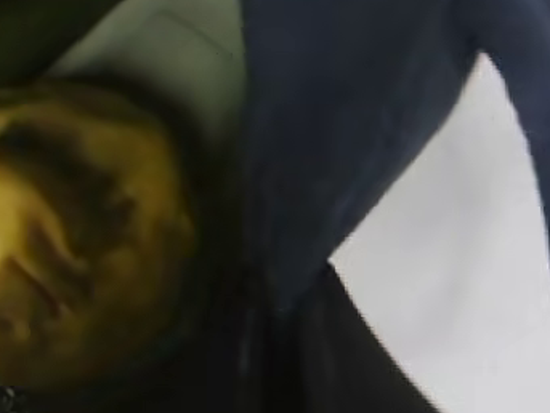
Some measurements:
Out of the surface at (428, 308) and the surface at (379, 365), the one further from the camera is the surface at (428, 308).
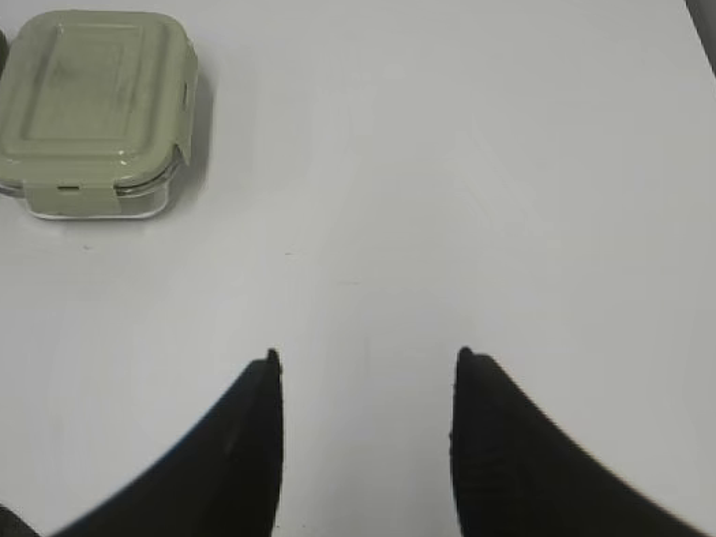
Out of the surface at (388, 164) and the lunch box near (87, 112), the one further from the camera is the surface at (388, 164).
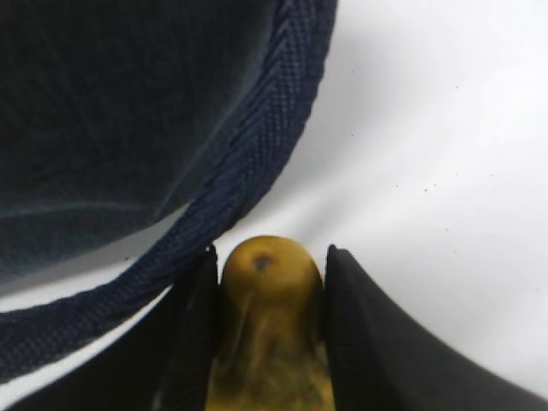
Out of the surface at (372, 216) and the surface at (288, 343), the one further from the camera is the surface at (372, 216).
